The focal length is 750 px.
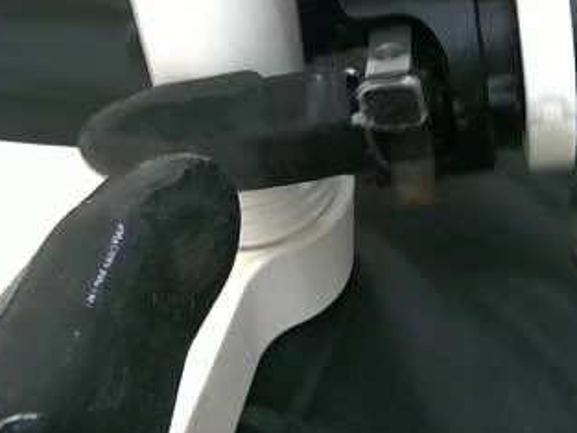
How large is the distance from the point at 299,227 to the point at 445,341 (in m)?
0.066

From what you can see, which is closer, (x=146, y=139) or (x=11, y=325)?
(x=11, y=325)

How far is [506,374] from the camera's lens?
8.91 inches

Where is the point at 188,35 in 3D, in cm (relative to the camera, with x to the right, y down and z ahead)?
(-2.1, -3.8, 15.5)

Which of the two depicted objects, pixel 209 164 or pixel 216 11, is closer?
pixel 209 164

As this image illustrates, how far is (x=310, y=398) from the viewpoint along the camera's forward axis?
0.231 metres

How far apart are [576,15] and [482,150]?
3.1 centimetres

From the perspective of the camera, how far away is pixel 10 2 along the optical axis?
36.5 cm

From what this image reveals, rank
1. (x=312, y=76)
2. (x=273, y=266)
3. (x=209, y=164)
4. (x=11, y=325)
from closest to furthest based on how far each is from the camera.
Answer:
(x=11, y=325), (x=209, y=164), (x=312, y=76), (x=273, y=266)

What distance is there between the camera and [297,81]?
146 mm

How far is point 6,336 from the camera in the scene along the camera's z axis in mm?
65

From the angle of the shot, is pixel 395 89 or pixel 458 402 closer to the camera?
pixel 395 89

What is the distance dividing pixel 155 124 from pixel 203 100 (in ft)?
0.039

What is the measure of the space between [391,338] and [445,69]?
0.402 feet

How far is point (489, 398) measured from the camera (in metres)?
0.222

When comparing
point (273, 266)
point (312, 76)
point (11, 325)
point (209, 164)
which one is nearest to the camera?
point (11, 325)

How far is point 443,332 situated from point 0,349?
0.192 meters

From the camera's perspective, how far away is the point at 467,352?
0.764 feet

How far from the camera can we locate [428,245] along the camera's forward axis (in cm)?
26.1

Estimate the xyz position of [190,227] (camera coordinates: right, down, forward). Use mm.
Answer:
(-11, 1, 85)

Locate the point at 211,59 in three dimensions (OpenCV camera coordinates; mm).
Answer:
(-17, -33, 158)

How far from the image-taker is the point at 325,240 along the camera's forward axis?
214 millimetres
